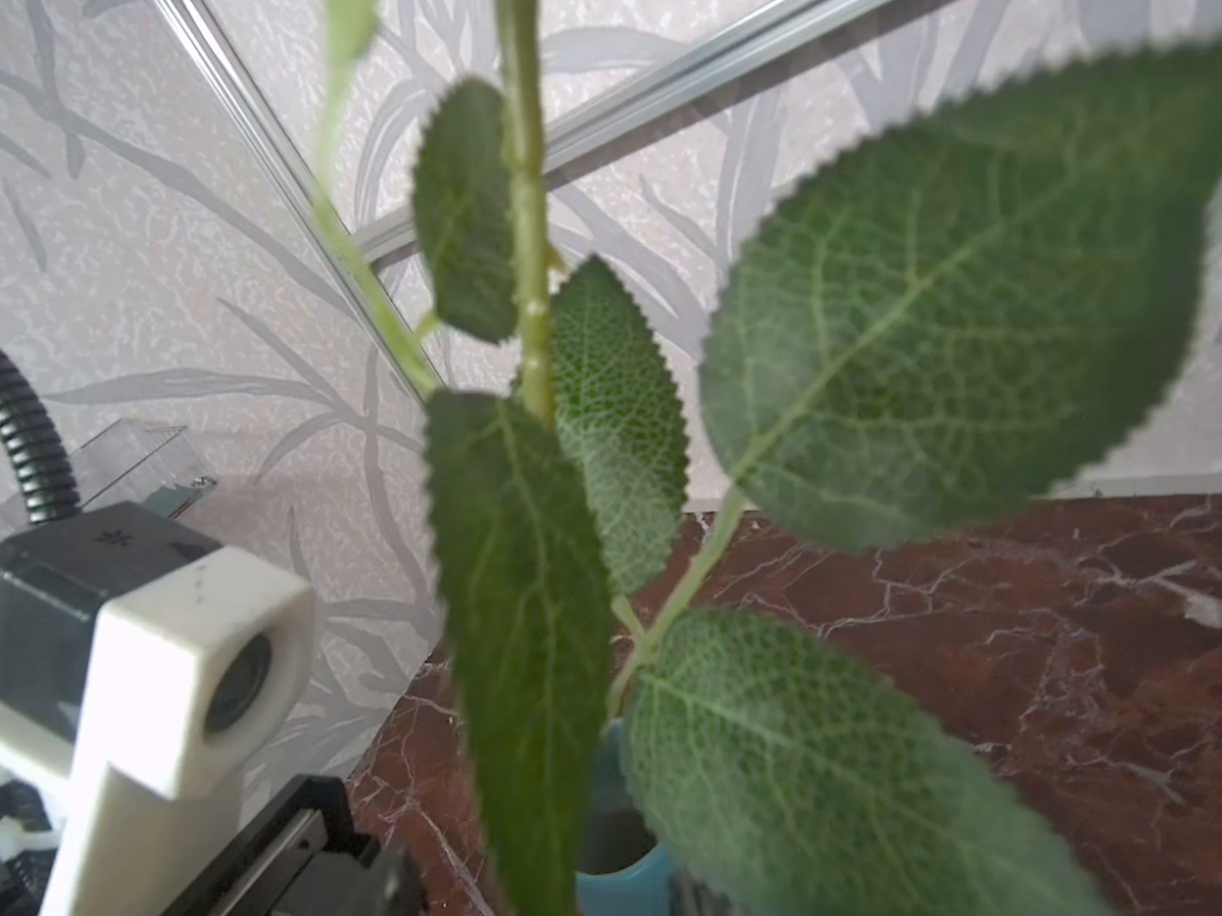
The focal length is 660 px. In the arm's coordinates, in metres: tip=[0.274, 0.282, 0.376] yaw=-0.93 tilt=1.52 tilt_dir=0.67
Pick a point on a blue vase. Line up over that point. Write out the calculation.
Blue vase: at (620, 898)
Where the gripper would land: below the image
Error right in the image ≈ -0.051 m
Error up in the image ≈ 0.089 m
Image right, in the arm's axes = (cos(yaw), sin(yaw)) = (cos(-0.93), sin(-0.93)) = (0.598, -0.802)
Image up, in the arm's axes = (-sin(yaw), cos(yaw)) = (0.802, 0.598)
Move = error right × image right + error up × image up = -0.051 × (0.598, -0.802) + 0.089 × (0.802, 0.598) = (0.041, 0.094) m
Target = tip + move = (0.274, 0.282) + (0.041, 0.094) = (0.315, 0.376) m
Distance to move = √(0.041² + 0.094²) = 0.103 m
Lined up to begin with (within 0.02 m)? 0.103 ≥ 0.02, so no
